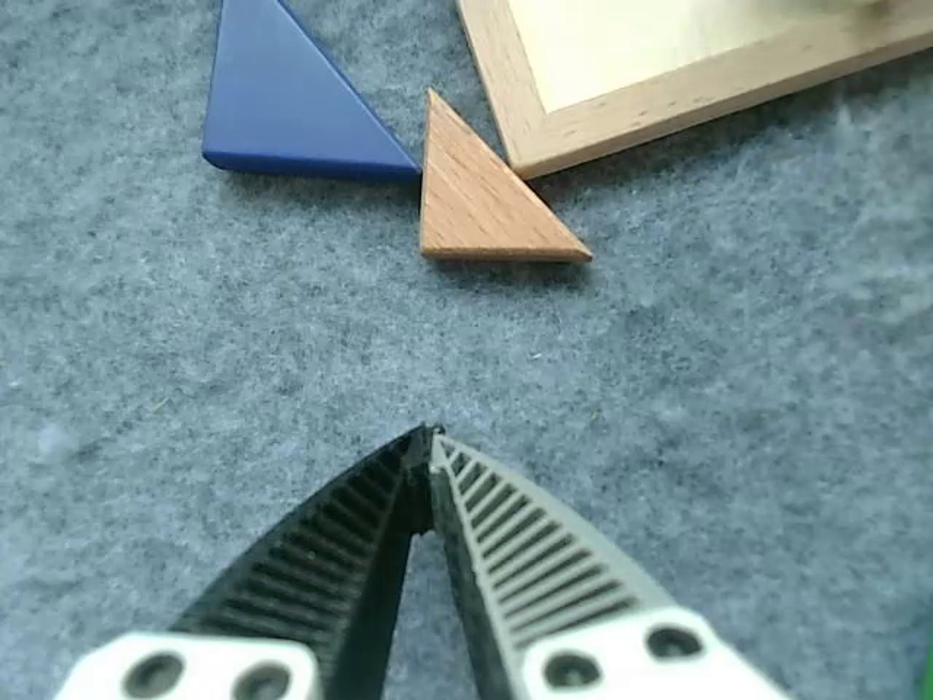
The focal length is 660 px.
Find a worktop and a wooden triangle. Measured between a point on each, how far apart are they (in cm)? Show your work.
Worktop: at (177, 334), depth ≈ 14.6 cm
Wooden triangle: at (481, 203), depth ≈ 13.0 cm
Offset in the image plane ≈ 7.2 cm
Depth offset = 14.6 - 13.0 = 1.6 cm
Distance = √(offset in the image plane² + depth offset²) = √(7.2² + 1.6²) = 7.4 cm
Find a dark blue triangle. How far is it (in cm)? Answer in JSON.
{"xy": [290, 104], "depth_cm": 13.7}
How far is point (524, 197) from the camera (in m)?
0.13
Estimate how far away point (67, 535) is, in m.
0.14
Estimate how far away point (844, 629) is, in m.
0.12
